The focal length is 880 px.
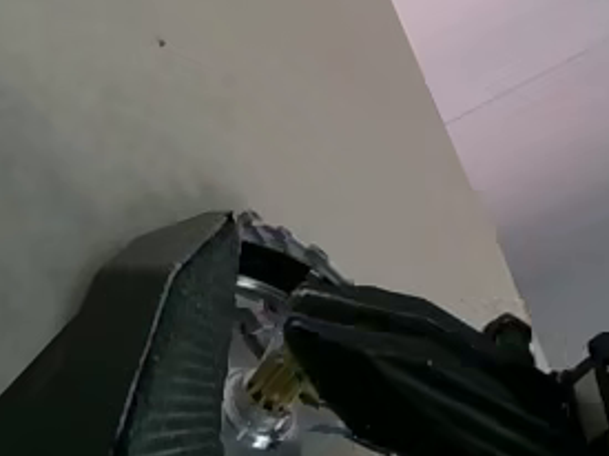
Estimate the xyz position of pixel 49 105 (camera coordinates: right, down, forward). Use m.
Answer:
(-0.068, -0.033, 0.233)

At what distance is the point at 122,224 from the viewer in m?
0.237

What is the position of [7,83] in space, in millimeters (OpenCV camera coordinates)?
(-75, -37, 221)

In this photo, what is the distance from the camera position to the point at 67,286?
8.10 inches

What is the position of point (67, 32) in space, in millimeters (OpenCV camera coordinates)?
(-70, -59, 259)

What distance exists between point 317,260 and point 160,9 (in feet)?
0.387

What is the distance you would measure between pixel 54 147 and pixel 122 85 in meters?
0.055

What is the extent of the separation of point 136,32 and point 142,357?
0.245 m

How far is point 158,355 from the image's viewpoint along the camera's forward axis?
0.073 m

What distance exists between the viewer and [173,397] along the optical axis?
3.02 inches

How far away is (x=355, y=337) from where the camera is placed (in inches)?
6.99

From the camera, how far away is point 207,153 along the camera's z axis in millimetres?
307

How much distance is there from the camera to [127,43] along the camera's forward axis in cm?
29.0

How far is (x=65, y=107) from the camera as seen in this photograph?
23.9cm

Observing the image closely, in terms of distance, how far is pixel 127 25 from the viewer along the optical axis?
29.5 centimetres
